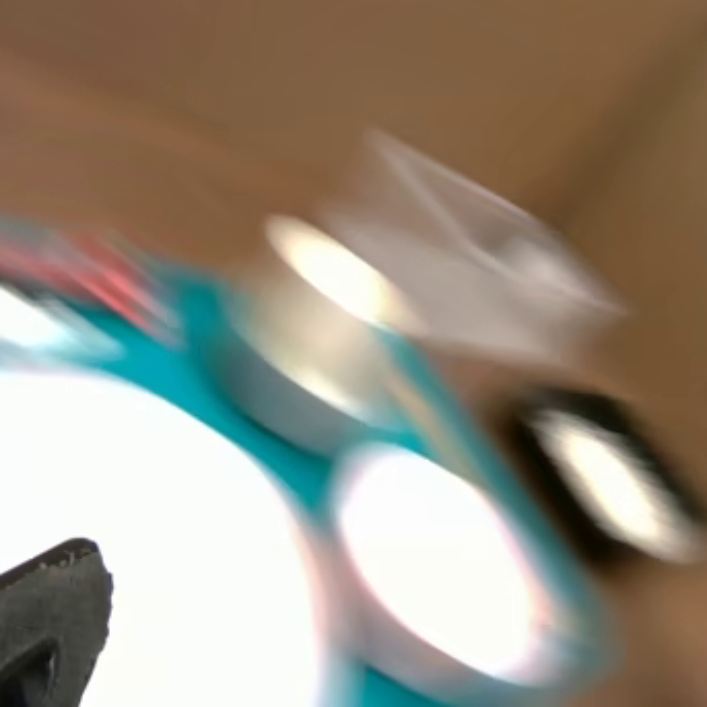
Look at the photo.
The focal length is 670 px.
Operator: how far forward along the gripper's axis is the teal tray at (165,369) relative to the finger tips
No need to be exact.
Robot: Roughly 25 centimeters.
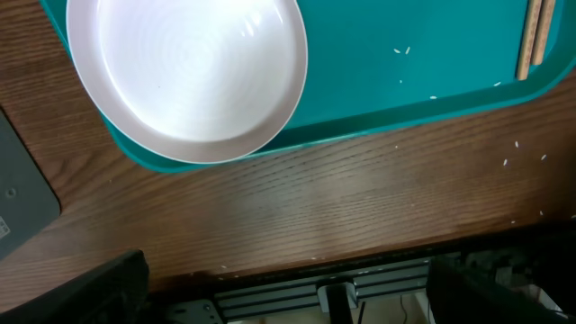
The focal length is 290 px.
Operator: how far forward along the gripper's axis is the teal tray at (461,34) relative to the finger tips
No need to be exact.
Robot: Roughly 20 centimeters.
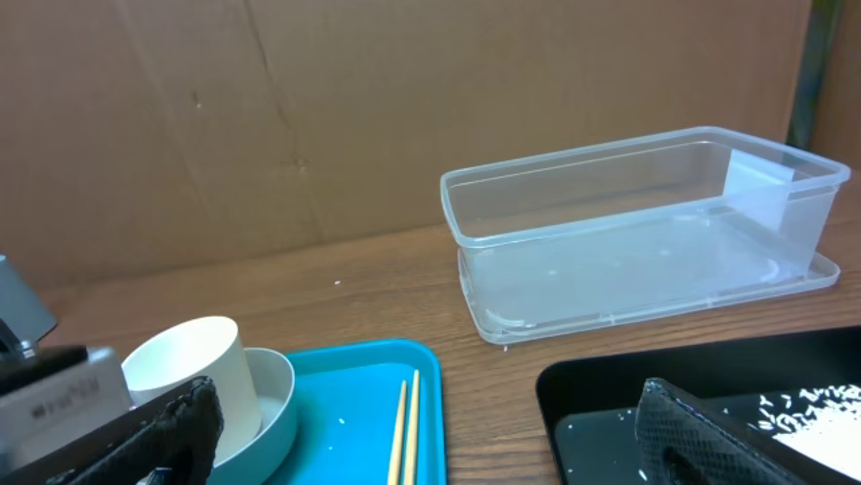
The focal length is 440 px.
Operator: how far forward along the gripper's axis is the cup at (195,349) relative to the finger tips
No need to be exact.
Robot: Roughly 16 centimeters.
